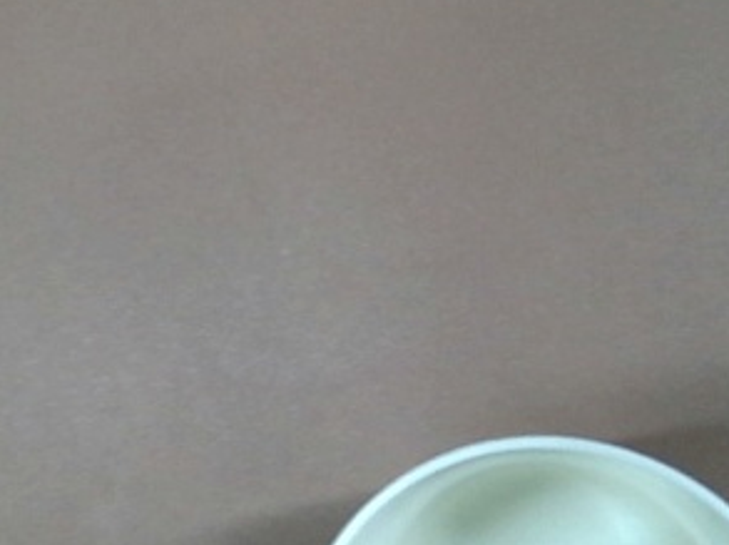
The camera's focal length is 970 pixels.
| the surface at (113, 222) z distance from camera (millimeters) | 250 |
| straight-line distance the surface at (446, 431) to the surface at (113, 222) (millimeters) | 101 |
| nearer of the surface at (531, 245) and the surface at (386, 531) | surface at (386, 531) |
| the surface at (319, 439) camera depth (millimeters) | 234 |
